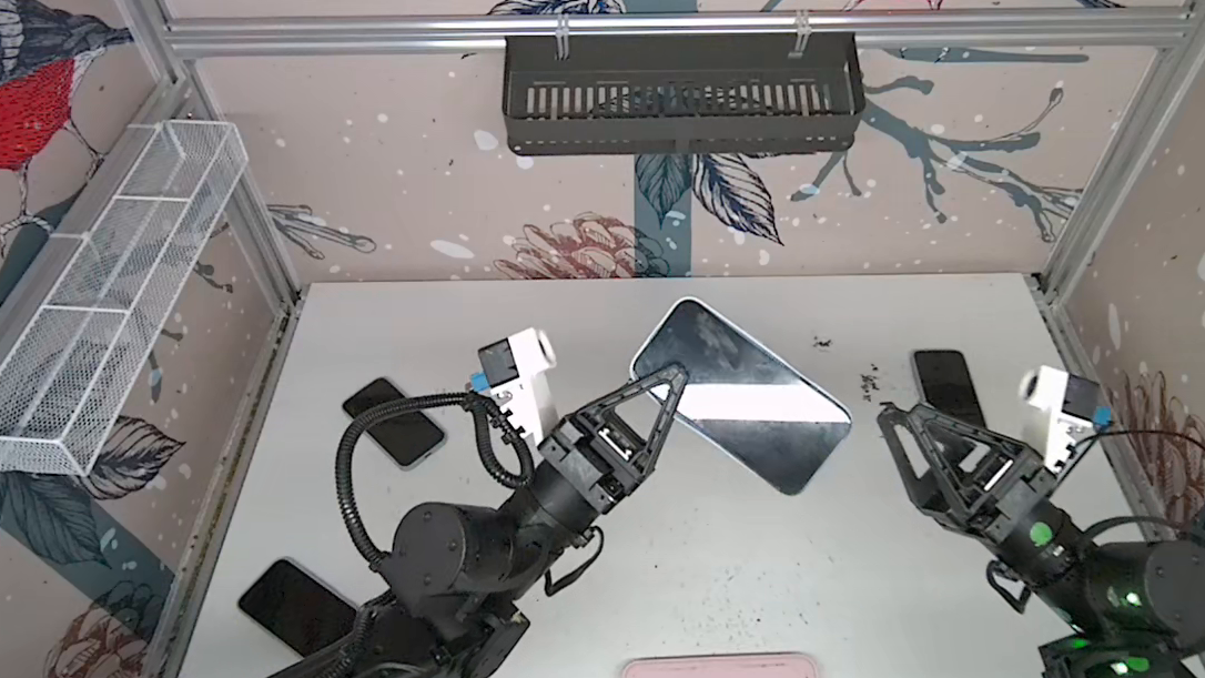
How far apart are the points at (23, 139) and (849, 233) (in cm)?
103.5
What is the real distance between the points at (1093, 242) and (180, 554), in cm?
133.2
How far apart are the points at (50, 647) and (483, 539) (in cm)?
57.2
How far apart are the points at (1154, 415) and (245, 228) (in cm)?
127.5
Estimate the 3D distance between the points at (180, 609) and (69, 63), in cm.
62.3
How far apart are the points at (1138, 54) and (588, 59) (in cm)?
69.3
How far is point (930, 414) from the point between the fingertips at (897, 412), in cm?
4.0
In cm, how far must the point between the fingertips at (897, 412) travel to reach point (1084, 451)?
15.2
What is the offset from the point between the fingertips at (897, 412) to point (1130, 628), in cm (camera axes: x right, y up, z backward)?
12.6, -13.6, 8.2
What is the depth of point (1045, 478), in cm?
55.4
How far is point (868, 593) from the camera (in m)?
0.913
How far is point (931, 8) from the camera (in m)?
0.983
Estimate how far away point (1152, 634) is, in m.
0.511
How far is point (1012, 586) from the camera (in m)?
0.596
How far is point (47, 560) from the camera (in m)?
0.788
